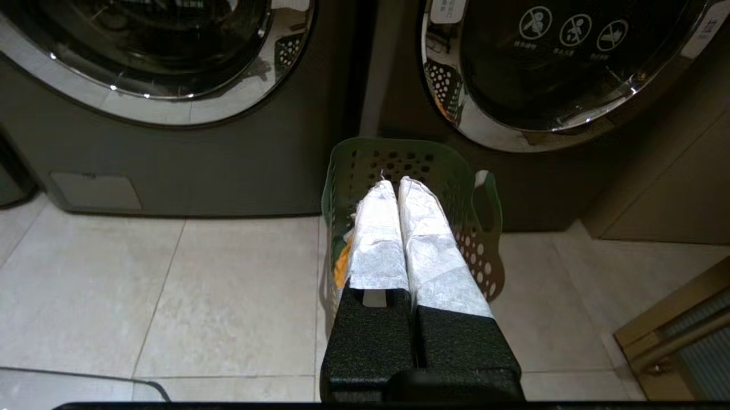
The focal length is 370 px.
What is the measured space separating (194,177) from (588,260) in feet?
3.482

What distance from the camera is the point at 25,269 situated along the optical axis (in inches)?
31.12

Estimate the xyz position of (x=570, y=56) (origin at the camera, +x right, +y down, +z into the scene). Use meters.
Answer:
(0.377, -0.273, 0.677)

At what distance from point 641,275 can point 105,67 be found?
138.0 centimetres

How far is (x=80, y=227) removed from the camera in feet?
2.864

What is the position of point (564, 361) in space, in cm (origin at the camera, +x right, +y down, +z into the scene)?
(45.2, 35.7, 83.2)

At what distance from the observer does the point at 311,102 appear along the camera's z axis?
0.745 metres

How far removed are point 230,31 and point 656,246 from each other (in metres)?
1.292

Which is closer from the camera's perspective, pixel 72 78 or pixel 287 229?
pixel 72 78

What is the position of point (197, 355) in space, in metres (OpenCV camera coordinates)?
(-0.329, 0.296, 0.718)

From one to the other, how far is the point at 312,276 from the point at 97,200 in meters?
0.530

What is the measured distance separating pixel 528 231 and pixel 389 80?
2.125 feet

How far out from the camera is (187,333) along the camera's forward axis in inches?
29.31

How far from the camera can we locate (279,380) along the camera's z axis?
71.0 centimetres

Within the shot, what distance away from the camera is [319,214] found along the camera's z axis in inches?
39.73

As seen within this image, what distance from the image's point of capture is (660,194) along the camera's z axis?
3.143 ft

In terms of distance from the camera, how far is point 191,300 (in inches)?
31.21

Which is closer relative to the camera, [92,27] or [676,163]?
[92,27]

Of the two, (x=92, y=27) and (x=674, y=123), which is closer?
(x=92, y=27)

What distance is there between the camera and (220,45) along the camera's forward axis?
25.13 inches

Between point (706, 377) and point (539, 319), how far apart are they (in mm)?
304
